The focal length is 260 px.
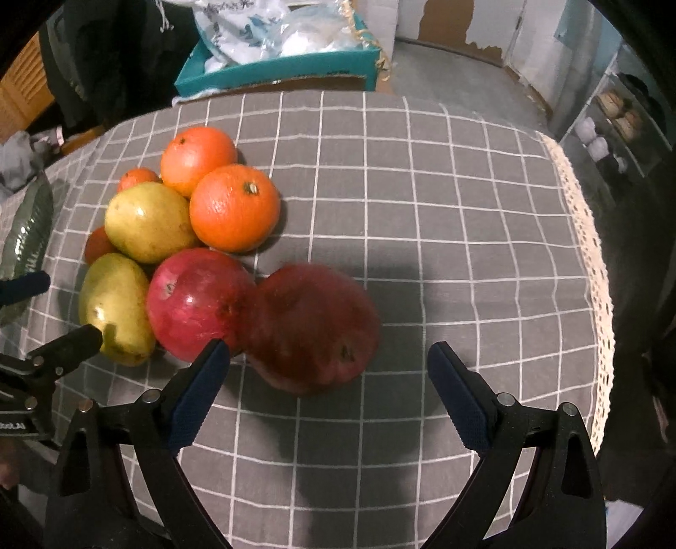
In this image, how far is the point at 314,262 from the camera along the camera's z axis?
0.186 m

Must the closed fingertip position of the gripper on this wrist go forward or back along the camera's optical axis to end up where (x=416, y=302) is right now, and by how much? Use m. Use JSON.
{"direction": "forward", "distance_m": 0.043}

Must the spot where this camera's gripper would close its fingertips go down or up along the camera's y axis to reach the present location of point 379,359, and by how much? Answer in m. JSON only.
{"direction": "down", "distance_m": 0.020}

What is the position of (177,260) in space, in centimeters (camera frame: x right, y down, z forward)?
(-8.3, -0.7, 12.8)

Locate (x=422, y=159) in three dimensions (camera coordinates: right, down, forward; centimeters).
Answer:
(8.4, -10.0, 20.3)

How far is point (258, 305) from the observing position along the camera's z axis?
0.359 feet

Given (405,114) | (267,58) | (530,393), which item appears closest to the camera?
(530,393)

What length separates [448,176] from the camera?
0.199 meters

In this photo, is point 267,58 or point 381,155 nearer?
point 381,155

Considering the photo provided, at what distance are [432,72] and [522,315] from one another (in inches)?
48.09

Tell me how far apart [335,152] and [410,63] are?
117.7cm

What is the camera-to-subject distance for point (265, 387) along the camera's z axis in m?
0.155

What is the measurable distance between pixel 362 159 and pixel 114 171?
279 mm

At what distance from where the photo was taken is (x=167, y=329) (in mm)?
117

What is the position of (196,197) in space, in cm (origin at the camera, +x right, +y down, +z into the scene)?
(-8.5, -4.9, 14.9)

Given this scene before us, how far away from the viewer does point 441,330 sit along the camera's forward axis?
0.162m

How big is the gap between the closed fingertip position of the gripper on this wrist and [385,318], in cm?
5.6

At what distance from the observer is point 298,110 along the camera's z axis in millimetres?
211

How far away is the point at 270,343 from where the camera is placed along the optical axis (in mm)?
100

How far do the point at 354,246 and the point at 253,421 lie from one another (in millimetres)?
140

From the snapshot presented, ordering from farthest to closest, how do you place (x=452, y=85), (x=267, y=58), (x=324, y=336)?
(x=452, y=85) > (x=267, y=58) > (x=324, y=336)

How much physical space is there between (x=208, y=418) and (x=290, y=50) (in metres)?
0.507

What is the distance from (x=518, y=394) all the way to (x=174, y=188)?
0.300 metres

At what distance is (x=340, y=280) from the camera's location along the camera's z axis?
0.120m

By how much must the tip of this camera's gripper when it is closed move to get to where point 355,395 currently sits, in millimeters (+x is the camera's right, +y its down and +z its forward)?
(17, 42, 23)

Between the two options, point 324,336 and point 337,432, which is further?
point 337,432

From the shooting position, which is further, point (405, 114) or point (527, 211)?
point (405, 114)
